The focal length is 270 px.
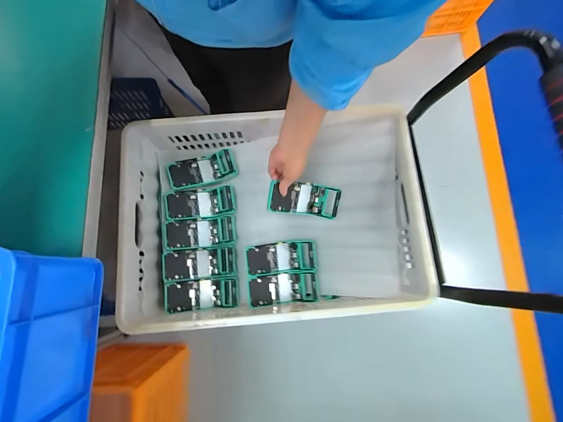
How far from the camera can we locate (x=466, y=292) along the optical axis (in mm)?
569

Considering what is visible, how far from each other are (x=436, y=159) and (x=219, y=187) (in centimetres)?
99.3

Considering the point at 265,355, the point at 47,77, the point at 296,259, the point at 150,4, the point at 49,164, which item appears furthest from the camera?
the point at 265,355

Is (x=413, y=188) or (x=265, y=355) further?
(x=265, y=355)

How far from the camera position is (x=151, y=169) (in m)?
0.718

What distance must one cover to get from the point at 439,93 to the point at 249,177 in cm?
48.2

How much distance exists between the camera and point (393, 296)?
61.8 cm

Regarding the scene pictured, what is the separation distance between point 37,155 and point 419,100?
72.0cm

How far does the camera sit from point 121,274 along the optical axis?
0.563 meters

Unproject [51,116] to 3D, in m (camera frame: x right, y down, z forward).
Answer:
(-0.387, -0.160, 0.462)

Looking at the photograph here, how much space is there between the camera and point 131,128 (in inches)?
24.76

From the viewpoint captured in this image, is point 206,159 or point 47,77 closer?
point 47,77

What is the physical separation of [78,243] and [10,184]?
0.145 meters

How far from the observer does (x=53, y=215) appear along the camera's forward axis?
1.325ft

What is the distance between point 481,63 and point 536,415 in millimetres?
1397

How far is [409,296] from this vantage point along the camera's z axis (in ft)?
1.989

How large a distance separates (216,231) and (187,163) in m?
0.199

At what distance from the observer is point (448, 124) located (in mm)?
1200

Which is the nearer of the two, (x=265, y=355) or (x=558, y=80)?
(x=558, y=80)

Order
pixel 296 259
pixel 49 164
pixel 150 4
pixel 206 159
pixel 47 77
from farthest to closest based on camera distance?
pixel 206 159 → pixel 296 259 → pixel 47 77 → pixel 49 164 → pixel 150 4

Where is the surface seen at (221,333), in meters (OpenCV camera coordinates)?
(-0.239, 0.491, 1.096)

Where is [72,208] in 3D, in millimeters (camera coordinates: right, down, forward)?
(-312, -4, 411)

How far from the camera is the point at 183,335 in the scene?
1055 millimetres
